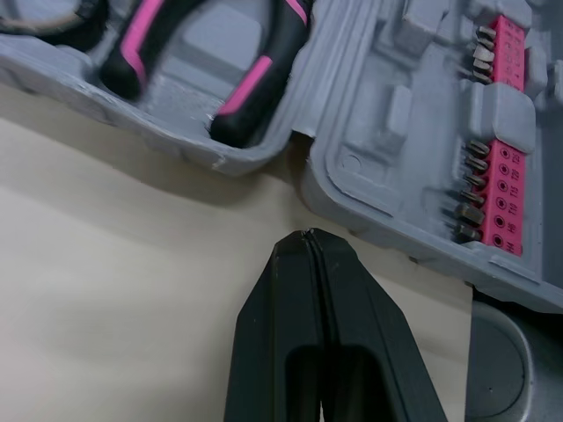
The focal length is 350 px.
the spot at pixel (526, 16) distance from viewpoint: 17.5cm
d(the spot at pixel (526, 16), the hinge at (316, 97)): 14.0cm
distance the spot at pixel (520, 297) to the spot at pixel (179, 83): 14.2cm
